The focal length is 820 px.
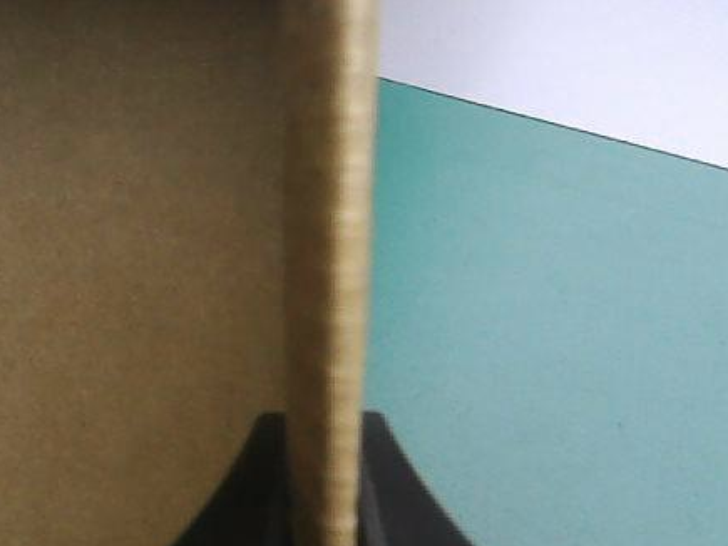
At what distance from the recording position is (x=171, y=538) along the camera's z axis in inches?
6.59

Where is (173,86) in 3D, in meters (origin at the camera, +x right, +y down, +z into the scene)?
(-0.035, -0.034, 0.149)

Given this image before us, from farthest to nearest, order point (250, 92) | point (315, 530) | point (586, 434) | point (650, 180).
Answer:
point (650, 180), point (586, 434), point (250, 92), point (315, 530)

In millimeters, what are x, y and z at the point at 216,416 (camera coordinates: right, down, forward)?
(-29, 28, 160)

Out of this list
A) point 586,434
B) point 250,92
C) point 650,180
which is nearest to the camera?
point 250,92

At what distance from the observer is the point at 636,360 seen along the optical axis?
1.697 feet

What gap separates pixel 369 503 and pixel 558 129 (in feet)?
1.822

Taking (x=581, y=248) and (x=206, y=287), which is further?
(x=581, y=248)

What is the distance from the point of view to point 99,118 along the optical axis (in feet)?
0.491

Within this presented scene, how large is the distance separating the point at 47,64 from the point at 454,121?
0.490m

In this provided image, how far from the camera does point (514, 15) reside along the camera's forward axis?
678mm

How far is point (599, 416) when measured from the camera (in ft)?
1.632

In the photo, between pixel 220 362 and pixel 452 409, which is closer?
pixel 220 362

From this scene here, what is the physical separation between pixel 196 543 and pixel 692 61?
655 mm

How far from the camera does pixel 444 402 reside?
498 millimetres

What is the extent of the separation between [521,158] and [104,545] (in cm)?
48.2

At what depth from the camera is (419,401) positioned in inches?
19.60

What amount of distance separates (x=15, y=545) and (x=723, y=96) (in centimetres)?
60.2

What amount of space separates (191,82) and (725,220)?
0.505 meters

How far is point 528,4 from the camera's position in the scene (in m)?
0.686

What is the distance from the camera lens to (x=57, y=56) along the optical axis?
14.8cm

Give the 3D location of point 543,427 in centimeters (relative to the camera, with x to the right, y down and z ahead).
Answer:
(10.3, 9.0, 49.2)

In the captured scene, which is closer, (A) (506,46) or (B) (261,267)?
(B) (261,267)
